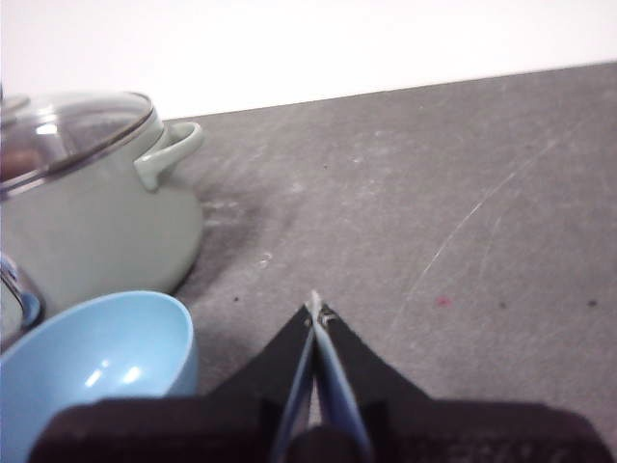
<question>What distance separates point (119,257) from the plate seen at (96,357)? Reply in plain English.</question>
<answer>As the crow flies, point (119,257) to the plate seen at (96,357) is 6.7 centimeters.</answer>
<question>Find the depth of the plate seen at (96,357). Reply in plain English.</question>
<answer>From where the picture was taken, the plate seen at (96,357) is about 28.6 centimeters away.</answer>
<question>Based on this photo, what's the distance between point (570,74) and point (213,92)? Reply in plain English.</question>
<answer>In the real scene, point (570,74) and point (213,92) are separated by 58.4 centimeters, point to point.</answer>
<question>Could you figure out which of point (142,136) and point (190,194) is farther away? Reply in plain English.</question>
<answer>Of point (142,136) and point (190,194), the more distant from the viewpoint is point (190,194).</answer>
